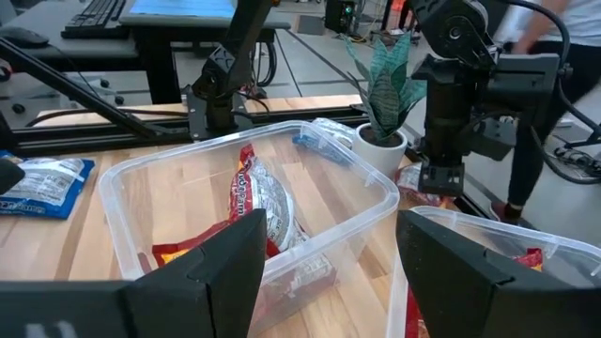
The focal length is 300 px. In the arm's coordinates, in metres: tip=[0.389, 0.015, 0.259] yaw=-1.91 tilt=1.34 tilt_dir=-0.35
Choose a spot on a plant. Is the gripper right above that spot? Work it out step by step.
Plant: at (382, 89)
Going straight down, the gripper lands: below the picture
Error right in the picture ≈ 0.114 m
Error up in the picture ≈ 0.387 m
Picture right, in the arm's axes = (cos(yaw), sin(yaw)) = (cos(-1.91), sin(-1.91)) = (-0.333, -0.943)
Picture up, in the arm's axes = (-sin(yaw), cos(yaw)) = (0.943, -0.333)
Move = error right × picture right + error up × picture up = 0.114 × (-0.333, -0.943) + 0.387 × (0.943, -0.333) = (0.327, -0.236) m
Goal = tip + move = (0.389, 0.015) + (0.327, -0.236) = (0.716, -0.221) m
Length of the move = √(0.327² + (-0.236)²) = 0.403 m
Lined up (within 0.02 m)? 0.403 ≥ 0.02, so no
